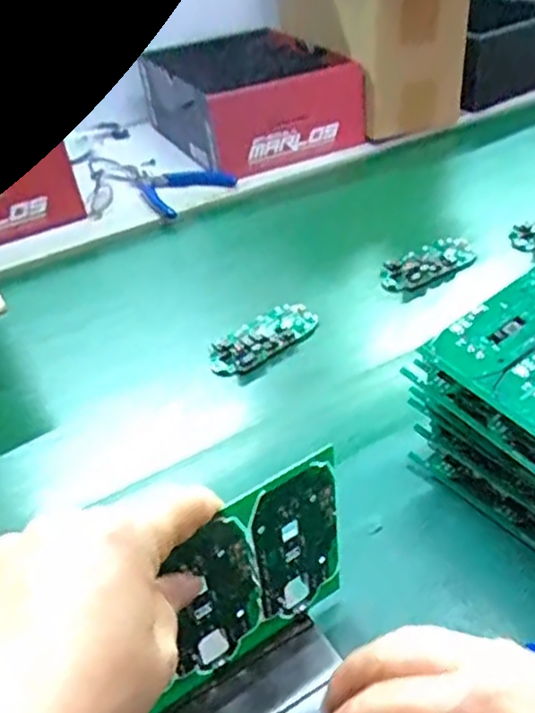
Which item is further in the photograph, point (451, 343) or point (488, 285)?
point (488, 285)

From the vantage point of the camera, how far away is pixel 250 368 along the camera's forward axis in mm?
545

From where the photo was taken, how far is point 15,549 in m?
0.232

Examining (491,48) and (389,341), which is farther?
(491,48)

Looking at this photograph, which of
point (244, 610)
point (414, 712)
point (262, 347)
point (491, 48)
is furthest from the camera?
point (491, 48)

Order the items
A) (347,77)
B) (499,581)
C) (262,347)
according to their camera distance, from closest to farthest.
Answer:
(499,581), (262,347), (347,77)

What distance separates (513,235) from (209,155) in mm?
337

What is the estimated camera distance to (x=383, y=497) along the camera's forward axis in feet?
1.408

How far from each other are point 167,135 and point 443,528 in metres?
0.648

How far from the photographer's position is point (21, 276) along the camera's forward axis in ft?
2.453

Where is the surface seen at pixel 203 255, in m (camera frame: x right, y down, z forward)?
(-0.066, -0.105, 0.787)

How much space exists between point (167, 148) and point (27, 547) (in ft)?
2.374

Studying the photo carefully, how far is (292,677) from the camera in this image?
1.087 feet

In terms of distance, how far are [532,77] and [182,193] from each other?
0.538 meters

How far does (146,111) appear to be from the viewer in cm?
93.5

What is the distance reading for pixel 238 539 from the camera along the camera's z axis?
0.968 ft

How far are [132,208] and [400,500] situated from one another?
0.467 metres

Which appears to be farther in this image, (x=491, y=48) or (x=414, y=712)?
(x=491, y=48)

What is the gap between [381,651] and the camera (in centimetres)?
27.2

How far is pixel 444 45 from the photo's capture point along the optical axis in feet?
2.611

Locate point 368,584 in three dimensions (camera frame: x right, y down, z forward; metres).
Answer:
(0.057, 0.129, 0.386)

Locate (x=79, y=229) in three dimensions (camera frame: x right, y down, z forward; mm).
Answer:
(-185, -123, 747)

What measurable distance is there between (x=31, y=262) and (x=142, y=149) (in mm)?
239
